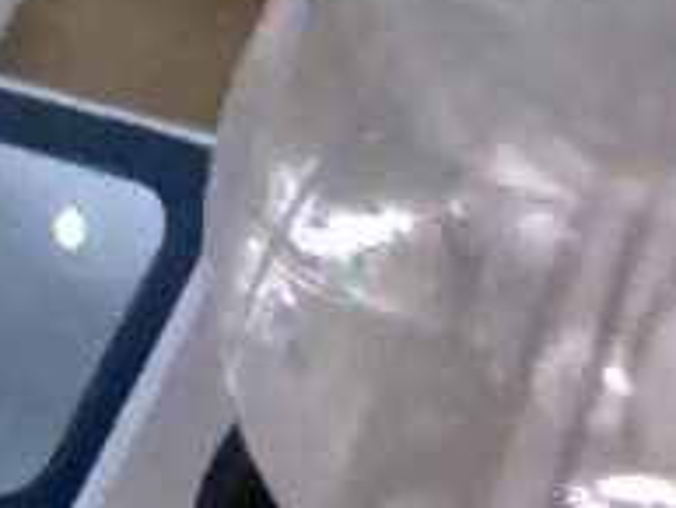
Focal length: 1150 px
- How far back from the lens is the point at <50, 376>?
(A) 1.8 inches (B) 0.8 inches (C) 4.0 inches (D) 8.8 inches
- (D)
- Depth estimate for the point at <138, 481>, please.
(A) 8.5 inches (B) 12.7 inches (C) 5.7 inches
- (A)
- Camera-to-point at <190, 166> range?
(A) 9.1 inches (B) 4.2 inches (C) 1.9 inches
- (A)
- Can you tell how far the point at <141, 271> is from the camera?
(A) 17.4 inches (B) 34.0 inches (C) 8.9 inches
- (C)
